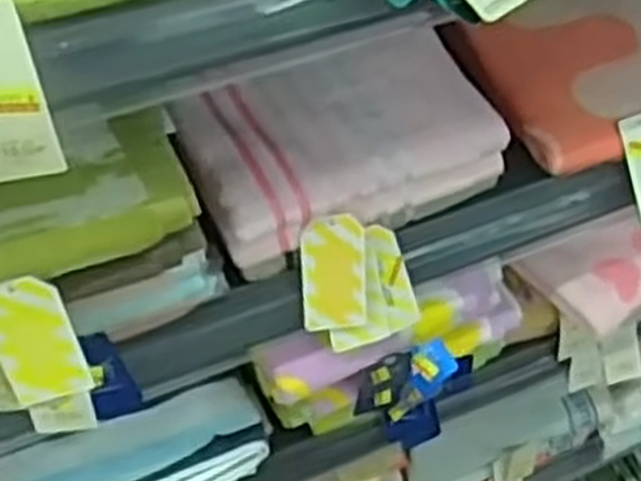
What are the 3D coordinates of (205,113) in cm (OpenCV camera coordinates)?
(-6.7, -7.7, 64.4)

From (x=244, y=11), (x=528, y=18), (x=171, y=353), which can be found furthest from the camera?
(x=528, y=18)

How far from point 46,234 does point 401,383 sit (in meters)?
0.325

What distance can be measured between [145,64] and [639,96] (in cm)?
38.3

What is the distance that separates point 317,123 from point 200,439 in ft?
0.949

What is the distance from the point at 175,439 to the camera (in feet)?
2.567

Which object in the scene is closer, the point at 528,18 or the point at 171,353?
the point at 171,353

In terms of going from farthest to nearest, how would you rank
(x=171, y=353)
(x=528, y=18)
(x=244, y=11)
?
(x=528, y=18) → (x=171, y=353) → (x=244, y=11)

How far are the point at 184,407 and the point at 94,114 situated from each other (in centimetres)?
30.0

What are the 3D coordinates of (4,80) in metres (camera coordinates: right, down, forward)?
(-0.123, -0.063, 0.430)

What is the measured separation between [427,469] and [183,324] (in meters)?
0.514

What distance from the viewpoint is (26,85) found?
43.4 cm

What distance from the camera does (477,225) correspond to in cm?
69.9

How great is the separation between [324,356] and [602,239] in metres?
0.270

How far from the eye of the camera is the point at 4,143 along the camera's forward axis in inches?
17.57

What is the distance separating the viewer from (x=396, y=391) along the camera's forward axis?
30.48 inches

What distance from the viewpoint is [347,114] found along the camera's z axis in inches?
24.85

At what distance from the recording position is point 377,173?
0.606 m

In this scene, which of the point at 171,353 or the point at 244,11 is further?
the point at 171,353

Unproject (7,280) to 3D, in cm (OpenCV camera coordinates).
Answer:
(-14.9, 2.0, 52.1)

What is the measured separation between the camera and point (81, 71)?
0.452 metres

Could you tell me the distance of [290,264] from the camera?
649 millimetres
